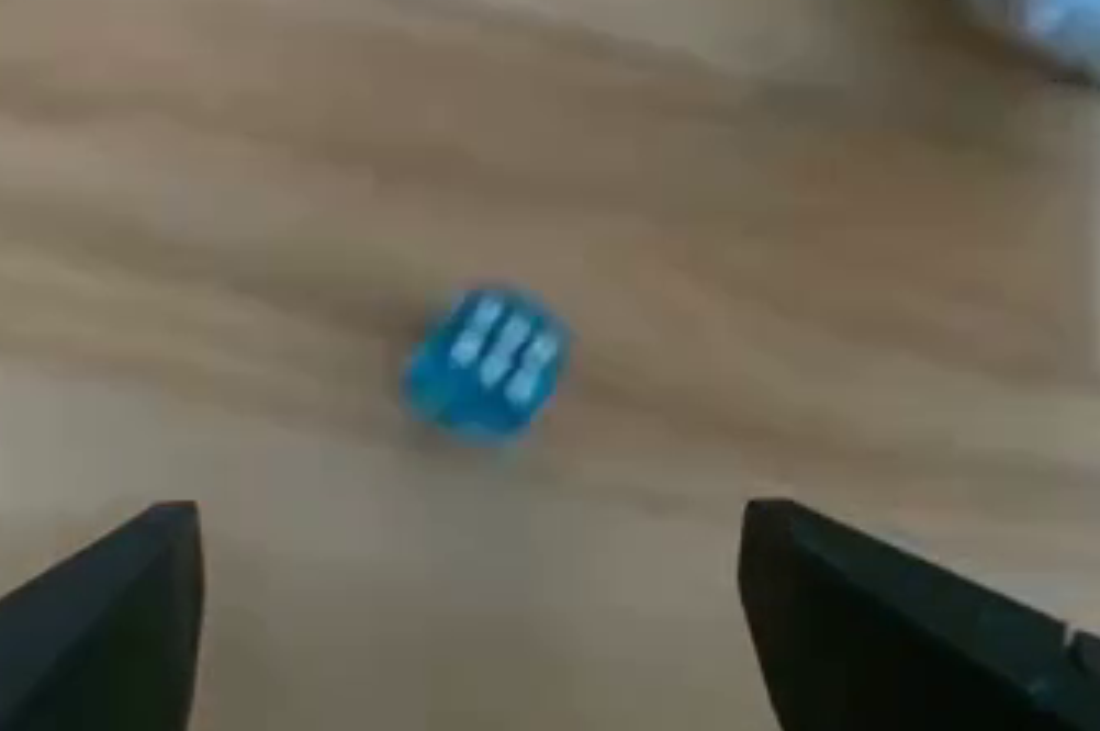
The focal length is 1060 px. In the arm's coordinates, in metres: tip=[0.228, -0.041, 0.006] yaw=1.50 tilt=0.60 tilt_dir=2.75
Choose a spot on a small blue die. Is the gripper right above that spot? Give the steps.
Small blue die: pixel (485, 363)
Going straight down, the gripper lands at: (428, 540)
Offset right in the image: about 0.004 m
Offset up in the image: about 0.021 m
Image right, in the arm's axes = (cos(yaw), sin(yaw)) = (cos(1.50), sin(1.50)) = (0.071, 0.997)
Image up, in the arm's axes = (-sin(yaw), cos(yaw)) = (-0.997, 0.071)
Move = offset right * image right + offset up * image up = 0.004 * (0.071, 0.997) + 0.021 * (-0.997, 0.071) = (-0.021, 0.005) m
New position = tip + move = (0.228, -0.041) + (-0.021, 0.005) = (0.207, -0.036) m
Distance to move = sqrt((-0.021)^2 + 0.005^2) = 0.022 m
Lined up (within 0.02 m)? 0.022 >= 0.02, so no
